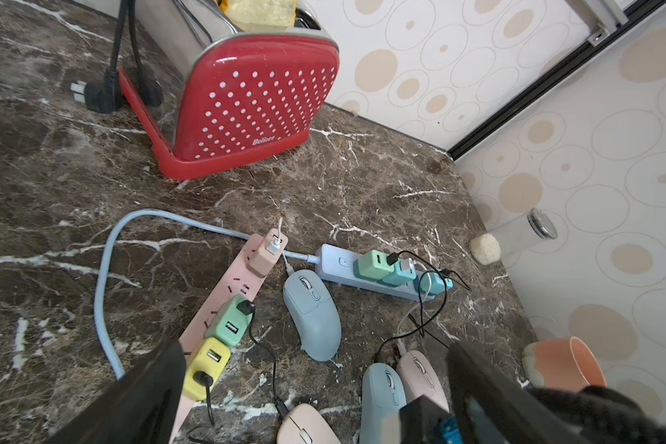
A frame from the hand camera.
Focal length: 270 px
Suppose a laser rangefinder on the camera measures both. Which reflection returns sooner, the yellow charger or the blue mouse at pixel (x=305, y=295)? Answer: The yellow charger
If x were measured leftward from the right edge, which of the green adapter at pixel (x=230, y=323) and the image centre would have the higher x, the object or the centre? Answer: The object
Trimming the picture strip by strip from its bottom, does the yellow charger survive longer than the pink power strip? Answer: No
